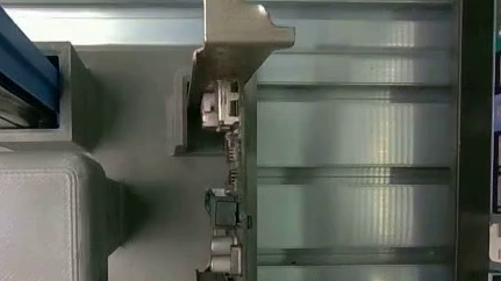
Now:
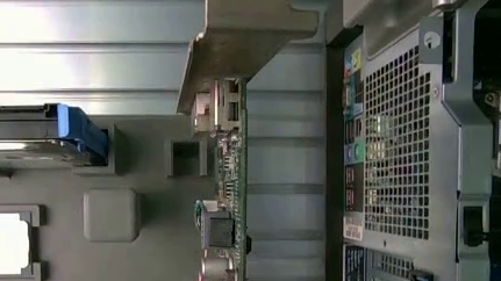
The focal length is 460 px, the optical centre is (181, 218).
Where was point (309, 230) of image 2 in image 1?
[421, 248]
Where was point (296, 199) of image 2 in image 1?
[398, 193]
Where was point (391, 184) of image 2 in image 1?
out of view
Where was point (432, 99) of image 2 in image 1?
out of view
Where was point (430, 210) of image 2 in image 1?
out of view
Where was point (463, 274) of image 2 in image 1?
out of view
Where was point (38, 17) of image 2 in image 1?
out of view
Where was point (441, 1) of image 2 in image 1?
out of view
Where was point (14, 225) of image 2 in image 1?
out of view
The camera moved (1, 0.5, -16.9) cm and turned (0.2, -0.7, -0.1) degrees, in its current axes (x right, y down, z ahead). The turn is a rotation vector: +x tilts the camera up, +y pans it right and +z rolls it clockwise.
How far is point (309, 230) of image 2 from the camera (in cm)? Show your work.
Same point in image 1: (421, 248)
Lens distortion: small
With the camera's turn undone = (421, 248) rotated by (-0.2, 0.7, 0.1) degrees = (428, 250)
Parallax in x = 428 - 309 = 119 px
Pixels from centre = 428 - 181 = 247 px
Depth = (focal length * move right - pixels from centre * move ahead) / parallax = (460 * 1 - 247 * (-16.9)) / 119 = (460 - (-4174.3)) / 119 = 4634.3 / 119 = 38.9 cm
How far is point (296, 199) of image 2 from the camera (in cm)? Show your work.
Same point in image 1: (398, 193)
Lens distortion: small
With the camera's turn undone = (398, 193) rotated by (-0.2, 0.7, 0.1) degrees = (405, 195)
Parallax in x = 405 - 296 = 109 px
Pixels from centre = 405 - 181 = 224 px
Depth = (focal length * move right - pixels from centre * move ahead) / parallax = (460 * 1 - 224 * (-16.9)) / 109 = (460 - (-3785.6)) / 109 = 4245.6 / 109 = 39.0 cm
